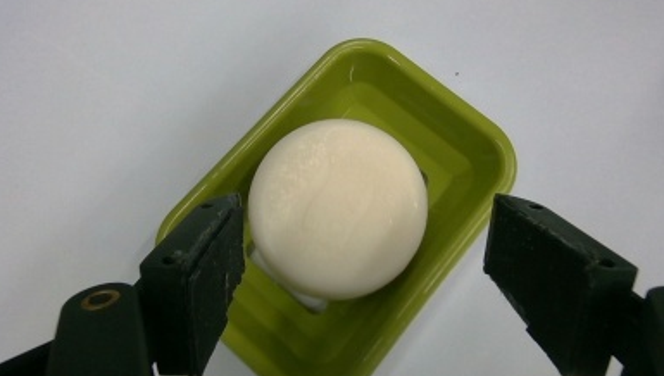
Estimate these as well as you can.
Determine whether the spot at pixel (447, 168) is positioned at a distance of less than 41 cm from the camera.
[a] No [b] Yes
b
Distance of the spot at pixel (657, 28) from the lens?
[a] 7.0 cm [b] 14.4 cm [c] 20.6 cm [d] 10.0 cm
c
What's the range from the camera to the spot at pixel (540, 161)?
[a] 44.0 cm [b] 18.7 cm [c] 12.1 cm [d] 28.7 cm
b
Please estimate how far the spot at pixel (540, 161) lies from the spot at pixel (651, 152).
[a] 14.3 cm [b] 9.1 cm [c] 3.7 cm [d] 5.8 cm
d
Give me the direct distance from the spot at pixel (447, 168) to the spot at pixel (657, 28).
[a] 32.5 cm [b] 15.4 cm [c] 68.5 cm
b
Quick one: depth of the spot at pixel (651, 152)?
[a] 11.1 cm [b] 18.9 cm [c] 6.5 cm
b
What's the camera's distance to the spot at pixel (578, 159)?
[a] 9.7 cm [b] 5.0 cm [c] 18.7 cm
c
